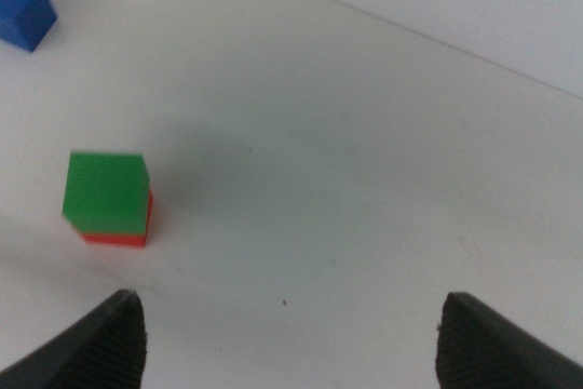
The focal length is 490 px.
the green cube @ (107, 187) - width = 6 cm.
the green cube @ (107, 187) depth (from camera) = 36 cm.
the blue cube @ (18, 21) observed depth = 46 cm.
